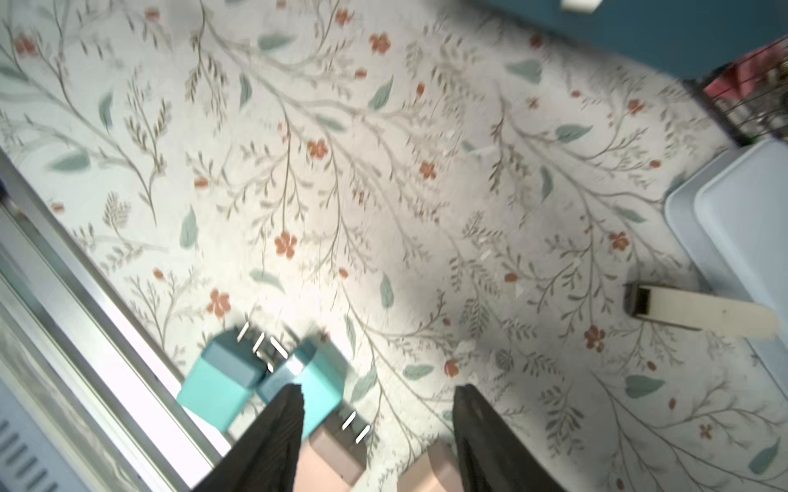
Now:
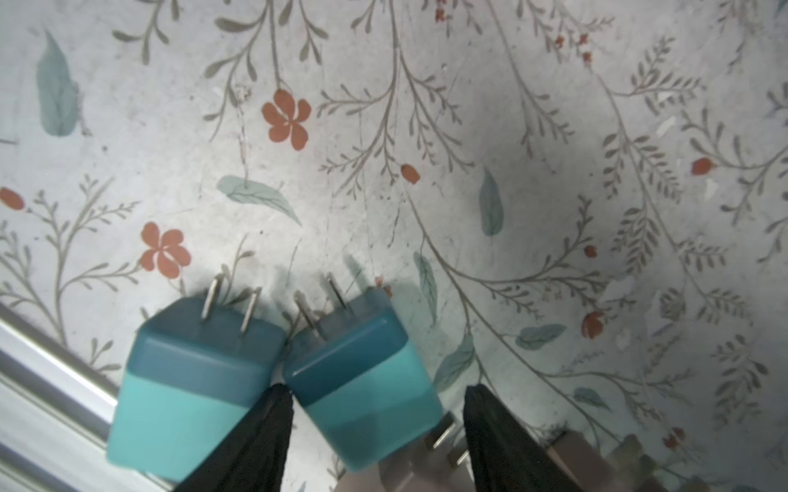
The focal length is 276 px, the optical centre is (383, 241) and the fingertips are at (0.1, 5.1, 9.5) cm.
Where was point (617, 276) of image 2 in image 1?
[465, 338]
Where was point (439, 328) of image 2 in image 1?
[356, 359]
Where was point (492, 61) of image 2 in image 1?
[387, 221]
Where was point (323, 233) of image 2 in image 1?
[297, 300]
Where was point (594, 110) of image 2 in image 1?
[443, 245]
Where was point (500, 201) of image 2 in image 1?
[391, 289]
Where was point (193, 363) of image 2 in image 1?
[231, 362]
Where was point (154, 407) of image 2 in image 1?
[208, 380]
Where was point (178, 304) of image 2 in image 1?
[222, 332]
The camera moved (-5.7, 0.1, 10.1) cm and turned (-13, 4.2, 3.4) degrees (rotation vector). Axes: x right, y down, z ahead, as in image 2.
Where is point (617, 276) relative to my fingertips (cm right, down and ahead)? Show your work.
Match in image 1: (465, 338)
Lens distortion: small
Corrected for the turn = (465, 338) rotated by (13, -4.2, -3.4) degrees = (443, 267)
Disparity in x = 443 - 617 = -174 px
Pixels from centre = 443 - 383 = 60 px
Depth = (focal length · move right - pixels from centre · move ahead) / disparity = (276 · (-5.7) - 60 · 10.1) / (-174) = (-1573.2 - 606) / (-174) = -2179.2 / (-174) = 12.5 cm
Right of the camera = (x - centre x) · depth / focal length = (617 - 383) · 12.5 / 276 = 10.6 cm
Down from the camera = (y - centre y) · depth / focal length = (276 - 241) · 12.5 / 276 = 1.6 cm
From the fingertips = (right, down, depth) - fingertips = (10.6, 1.6, 12.5) - (0.1, 5.1, 9.5) = (10.5, -3.5, 3.0) cm
Is that point where the fingertips would close? no
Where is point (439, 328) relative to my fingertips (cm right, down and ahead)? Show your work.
Match in image 1: (356, 359)
Lens distortion: small
Corrected for the turn = (356, 359) rotated by (13, -4.2, -3.4) degrees = (343, 293)
Disparity in x = 343 - 439 = -96 px
Pixels from centre = 343 - 383 = -40 px
Depth = (focal length · move right - pixels from centre · move ahead) / disparity = (276 · (-5.7) - (-40) · 10.1) / (-96) = (-1573.2 - (-404)) / (-96) = -1169.2 / (-96) = 12.2 cm
Right of the camera ≈ 2.5 cm
Down from the camera ≈ 3.6 cm
From the fingertips = (right, down, depth) - fingertips = (2.5, 3.6, 12.2) - (0.1, 5.1, 9.5) = (2.4, -1.5, 2.7) cm
Is that point where the fingertips would close? no
